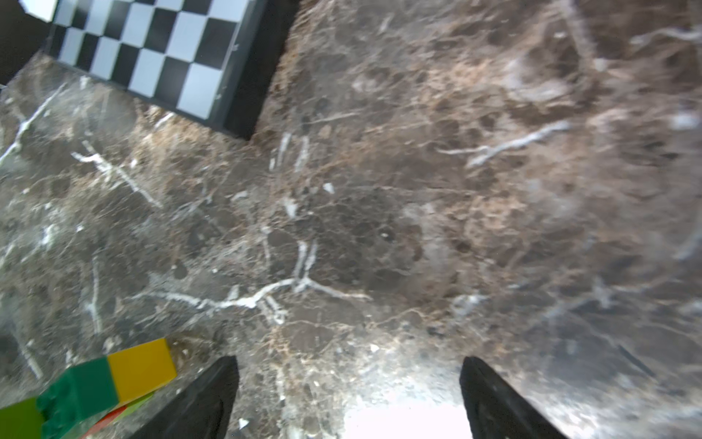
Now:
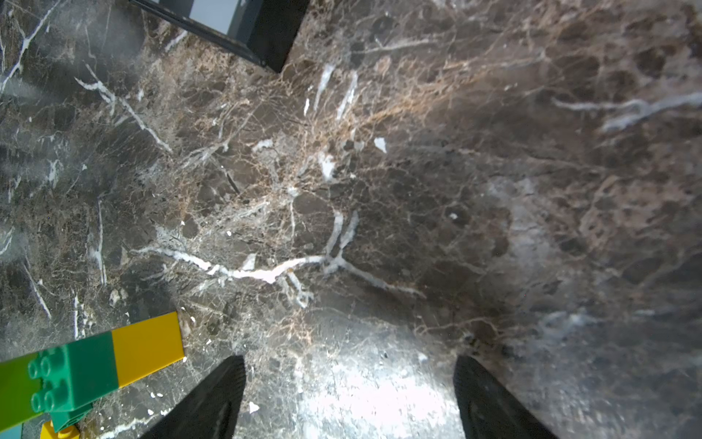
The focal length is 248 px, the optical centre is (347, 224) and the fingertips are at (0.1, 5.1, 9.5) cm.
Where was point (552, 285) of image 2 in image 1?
[454, 277]
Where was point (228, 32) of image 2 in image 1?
[208, 117]
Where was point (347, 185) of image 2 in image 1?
[307, 220]
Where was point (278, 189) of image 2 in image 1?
[253, 229]
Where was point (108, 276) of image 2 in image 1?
[102, 325]
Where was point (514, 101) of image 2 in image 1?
[413, 151]
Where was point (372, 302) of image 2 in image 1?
[333, 310]
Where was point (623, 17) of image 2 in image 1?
[468, 96]
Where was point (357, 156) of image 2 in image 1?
[313, 198]
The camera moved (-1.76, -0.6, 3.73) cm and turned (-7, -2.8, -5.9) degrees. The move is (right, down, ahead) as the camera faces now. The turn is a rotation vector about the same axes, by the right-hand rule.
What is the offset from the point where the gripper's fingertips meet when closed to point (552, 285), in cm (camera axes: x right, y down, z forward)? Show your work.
In image 1: (454, 277)
Lens distortion: small
Corrected for the turn = (454, 277) rotated by (7, 2.8, 5.9) degrees = (462, 258)
Parallax in x = 462 − 552 = -90 px
Pixels from centre = 462 − 347 = 115 px
Depth = (focal length × move right − pixels from centre × move ahead) / parallax = (248 × (-1.76) − 115 × 3.73) / (-90) = (-436.48 − 428.95) / (-90) = -865.43 / (-90) = 9.6 cm
Right of the camera ≈ 8.0 cm
Down from the camera ≈ 2.2 cm
From the fingertips = (right, down, depth) − fingertips = (8.0, 2.2, 9.6) − (0.1, 5.1, 9.5) = (7.9, -2.9, 0.1) cm
Would the fingertips close on that exact spot? no
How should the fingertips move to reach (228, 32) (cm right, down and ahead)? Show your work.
In image 1: (208, 117)
Lens distortion: small
Corrected for the turn = (208, 117) rotated by (7, 2.8, 5.9) degrees = (229, 68)
Parallax in y = 68 − 32 = 36 px
Pixels from centre = 68 − 224 = -156 px
Depth = (focal length × move down − pixels from centre × move ahead) / parallax = (248 × (-0.6) − (-156) × 3.73) / 36 = (-148.8 − (-581.88)) / 36 = 433.08 / 36 = 12.0 cm
Right of the camera ≈ -5.8 cm
Down from the camera ≈ -8.7 cm
From the fingertips = (right, down, depth) − fingertips = (-5.8, -8.7, 12.0) − (0.1, 5.1, 9.5) = (-5.9, -13.8, 2.5) cm
Would the fingertips close on that exact spot? no
